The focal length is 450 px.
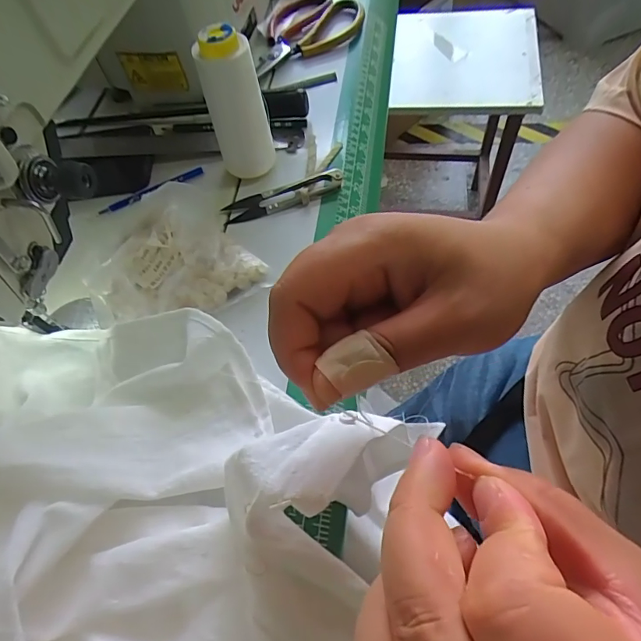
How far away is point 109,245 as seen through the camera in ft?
1.158

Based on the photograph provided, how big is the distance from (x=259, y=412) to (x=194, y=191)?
7.70 inches

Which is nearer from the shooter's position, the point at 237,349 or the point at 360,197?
the point at 237,349

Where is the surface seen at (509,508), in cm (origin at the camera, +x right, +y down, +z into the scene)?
(5.0, 5.0, 12.0)

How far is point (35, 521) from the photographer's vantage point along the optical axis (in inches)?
8.35

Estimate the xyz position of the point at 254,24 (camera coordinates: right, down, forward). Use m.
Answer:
(-0.073, -0.326, 0.497)

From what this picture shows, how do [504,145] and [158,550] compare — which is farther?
[504,145]

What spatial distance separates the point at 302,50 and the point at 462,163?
1073 millimetres

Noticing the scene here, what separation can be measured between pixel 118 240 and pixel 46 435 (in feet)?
0.539

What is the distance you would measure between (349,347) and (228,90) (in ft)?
0.845

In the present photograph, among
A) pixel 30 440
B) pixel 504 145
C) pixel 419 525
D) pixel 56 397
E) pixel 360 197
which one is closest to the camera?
pixel 419 525

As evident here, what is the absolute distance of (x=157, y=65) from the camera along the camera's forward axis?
42.0 cm

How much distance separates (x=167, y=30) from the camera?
1.275 ft

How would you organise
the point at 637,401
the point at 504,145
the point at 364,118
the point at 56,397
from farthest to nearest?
1. the point at 504,145
2. the point at 364,118
3. the point at 56,397
4. the point at 637,401

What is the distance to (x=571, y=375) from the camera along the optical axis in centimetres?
27.7

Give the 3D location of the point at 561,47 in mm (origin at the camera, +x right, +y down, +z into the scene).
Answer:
(939, -1063, 1751)

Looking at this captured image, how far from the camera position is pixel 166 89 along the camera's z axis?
44.3cm

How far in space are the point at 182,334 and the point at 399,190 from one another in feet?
4.155

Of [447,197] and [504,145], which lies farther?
[447,197]

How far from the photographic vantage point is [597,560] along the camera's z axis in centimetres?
11.9

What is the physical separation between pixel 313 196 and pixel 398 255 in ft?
0.753

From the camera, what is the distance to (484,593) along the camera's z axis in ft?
0.316

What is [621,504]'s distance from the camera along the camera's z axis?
8.72 inches
